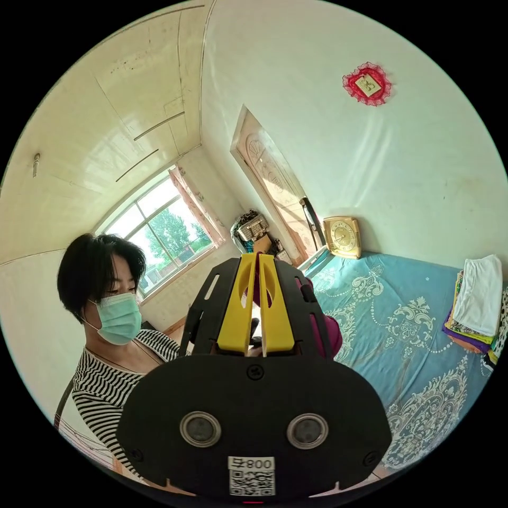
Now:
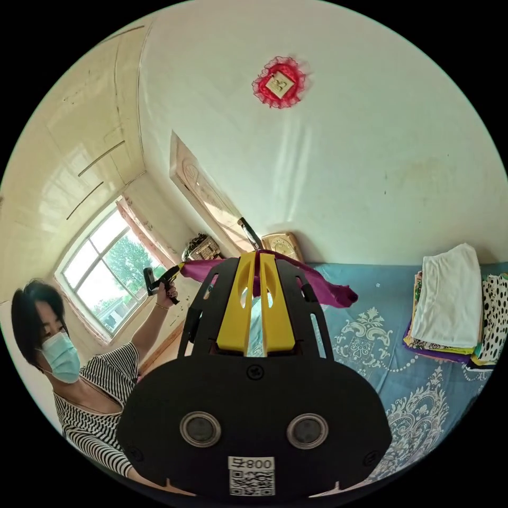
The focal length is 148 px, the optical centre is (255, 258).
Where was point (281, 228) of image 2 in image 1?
[346, 212]
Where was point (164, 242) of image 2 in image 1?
[213, 214]
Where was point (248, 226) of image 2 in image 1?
[310, 206]
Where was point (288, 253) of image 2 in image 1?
[347, 238]
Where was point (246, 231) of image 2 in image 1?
[307, 211]
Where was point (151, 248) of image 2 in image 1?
[199, 218]
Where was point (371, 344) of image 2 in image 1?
[417, 327]
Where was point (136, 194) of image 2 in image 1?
[189, 166]
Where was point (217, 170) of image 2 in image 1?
[290, 148]
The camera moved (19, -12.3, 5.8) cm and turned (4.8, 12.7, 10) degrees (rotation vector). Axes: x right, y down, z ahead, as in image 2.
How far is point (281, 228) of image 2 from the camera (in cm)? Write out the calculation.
Match in image 1: (346, 212)
Lens distortion: too large to triangulate
Estimated depth ≈ 99.7 cm
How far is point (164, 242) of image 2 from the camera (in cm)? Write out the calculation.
Match in image 1: (213, 214)
Lens distortion: too large to triangulate
Estimated depth ≈ 240.8 cm
